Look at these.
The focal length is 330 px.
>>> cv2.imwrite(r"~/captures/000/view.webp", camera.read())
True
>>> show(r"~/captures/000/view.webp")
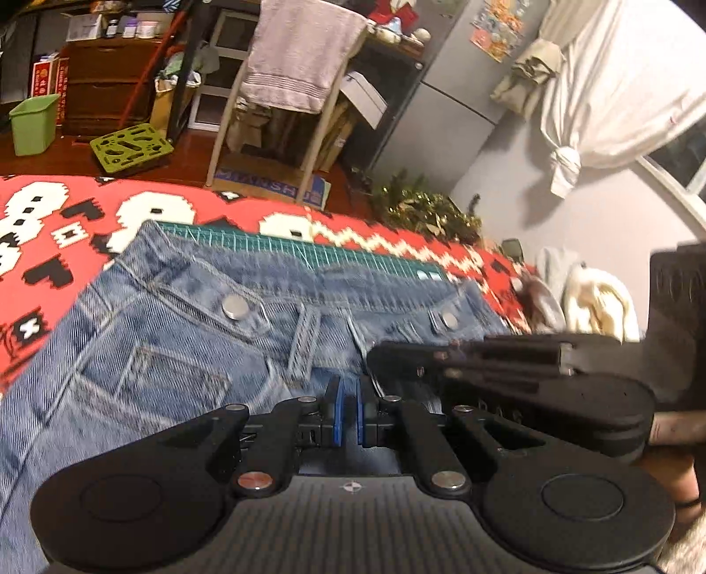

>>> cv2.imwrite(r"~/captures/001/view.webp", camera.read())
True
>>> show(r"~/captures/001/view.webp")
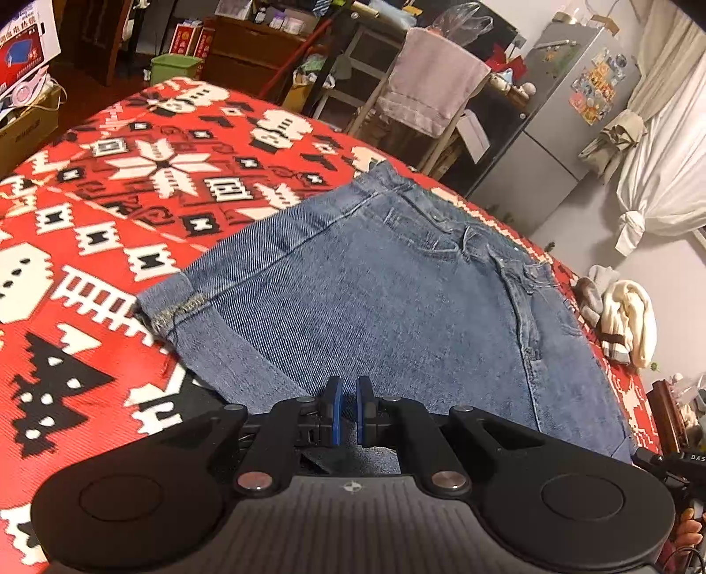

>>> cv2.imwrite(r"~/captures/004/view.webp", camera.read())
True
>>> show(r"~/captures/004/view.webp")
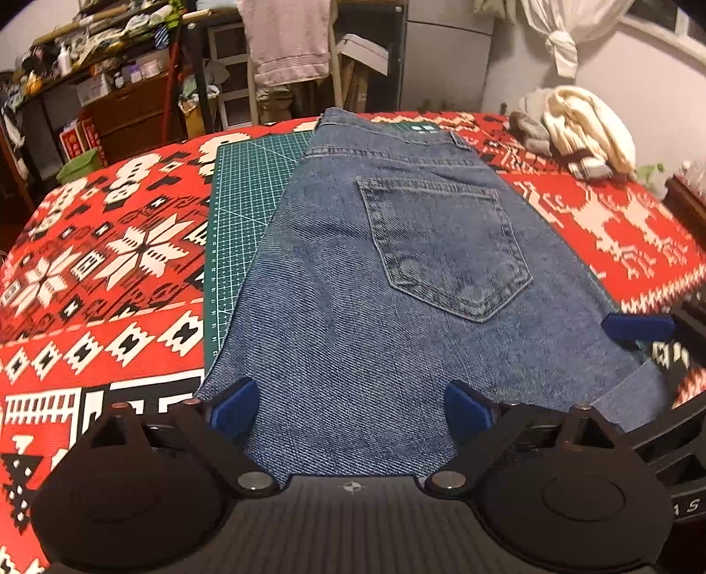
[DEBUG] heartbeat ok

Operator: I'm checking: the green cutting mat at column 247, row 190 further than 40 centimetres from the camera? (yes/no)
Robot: No.
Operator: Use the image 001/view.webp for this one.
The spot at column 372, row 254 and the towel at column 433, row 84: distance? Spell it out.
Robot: One hundred five centimetres.
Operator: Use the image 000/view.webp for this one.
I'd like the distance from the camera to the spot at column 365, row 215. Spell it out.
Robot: One hundred forty-two centimetres.
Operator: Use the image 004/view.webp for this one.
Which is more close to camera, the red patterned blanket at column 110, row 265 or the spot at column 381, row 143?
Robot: The red patterned blanket at column 110, row 265.
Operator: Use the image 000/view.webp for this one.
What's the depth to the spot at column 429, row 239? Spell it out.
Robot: Forty centimetres.
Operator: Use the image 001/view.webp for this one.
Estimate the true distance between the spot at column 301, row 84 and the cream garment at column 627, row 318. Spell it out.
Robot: One hundred sixty-two centimetres.
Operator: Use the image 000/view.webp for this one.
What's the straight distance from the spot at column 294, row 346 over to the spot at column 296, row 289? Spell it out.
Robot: Five centimetres.
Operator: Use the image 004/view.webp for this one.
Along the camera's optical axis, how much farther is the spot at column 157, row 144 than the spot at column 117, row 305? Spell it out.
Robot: One hundred thirteen centimetres.
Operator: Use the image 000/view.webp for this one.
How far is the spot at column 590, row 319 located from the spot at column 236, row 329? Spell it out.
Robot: Thirty-eight centimetres.
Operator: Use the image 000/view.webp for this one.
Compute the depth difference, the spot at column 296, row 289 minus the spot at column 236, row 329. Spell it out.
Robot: Four centimetres.
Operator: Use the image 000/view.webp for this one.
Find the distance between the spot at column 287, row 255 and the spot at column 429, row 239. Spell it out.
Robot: Twenty-one centimetres.
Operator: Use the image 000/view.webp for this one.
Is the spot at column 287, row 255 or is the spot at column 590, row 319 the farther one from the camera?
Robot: The spot at column 590, row 319.
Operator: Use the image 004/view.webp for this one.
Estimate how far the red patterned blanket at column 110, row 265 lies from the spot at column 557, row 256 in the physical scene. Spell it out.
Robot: Thirty-seven centimetres.
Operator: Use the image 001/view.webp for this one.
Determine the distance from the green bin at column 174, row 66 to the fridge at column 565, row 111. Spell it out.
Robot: One hundred ninety-one centimetres.
